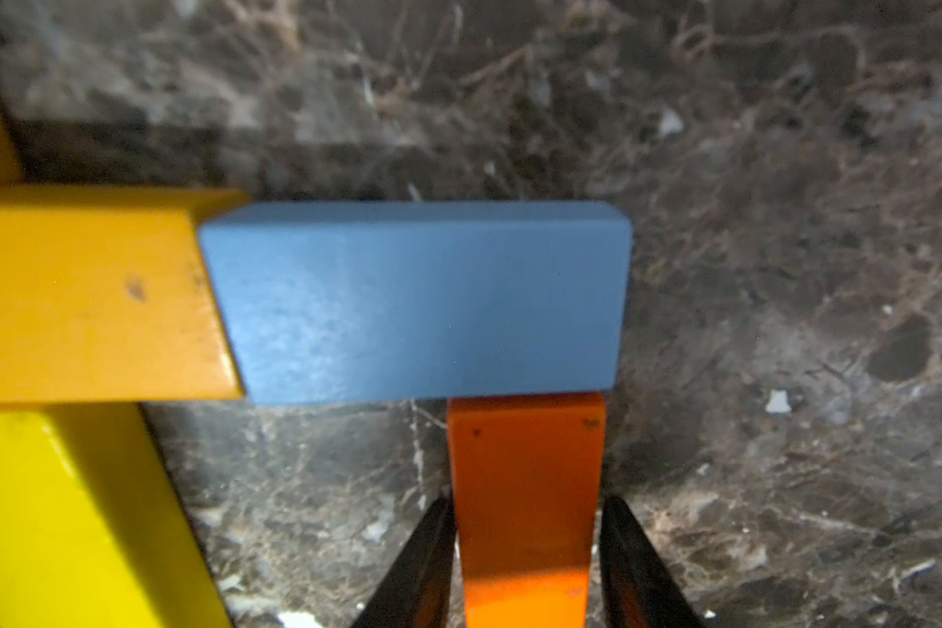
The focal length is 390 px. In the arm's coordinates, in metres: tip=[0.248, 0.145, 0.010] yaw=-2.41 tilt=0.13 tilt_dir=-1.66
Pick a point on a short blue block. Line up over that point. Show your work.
Short blue block: at (378, 302)
Going straight down, the gripper lands at: (526, 509)
Error right in the picture ≈ -0.024 m
Error up in the picture ≈ 0.059 m
Picture right, in the arm's axes = (cos(yaw), sin(yaw)) = (cos(-2.41), sin(-2.41)) = (-0.744, -0.668)
Picture up, in the arm's axes = (-sin(yaw), cos(yaw)) = (0.668, -0.744)
Move = error right × picture right + error up × picture up = -0.024 × (-0.744, -0.668) + 0.059 × (0.668, -0.744) = (0.057, -0.028) m
Target = tip + move = (0.248, 0.145) + (0.057, -0.028) = (0.305, 0.117) m
Length of the move = √(0.057² + (-0.028)²) = 0.064 m
Lined up before the move (within 0.02 m)? 0.064 ≥ 0.02, so no
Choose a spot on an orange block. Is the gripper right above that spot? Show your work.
Orange block: at (527, 445)
Going straight down, the gripper lands at: (526, 509)
Error right in the picture ≈ 0.000 m
Error up in the picture ≈ 0.028 m
Picture right, in the arm's axes = (cos(yaw), sin(yaw)) = (cos(-2.41), sin(-2.41)) = (-0.744, -0.668)
Picture up, in the arm's axes = (-sin(yaw), cos(yaw)) = (0.668, -0.744)
Move = error right × picture right + error up × picture up = 0.000 × (-0.744, -0.668) + 0.028 × (0.668, -0.744) = (0.019, -0.021) m
Target = tip + move = (0.248, 0.145) + (0.019, -0.021) = (0.267, 0.124) m
Length of the move = √(0.019² + (-0.021)²) = 0.028 m
Lined up (within 0.02 m)? 0.028 ≥ 0.02, so no
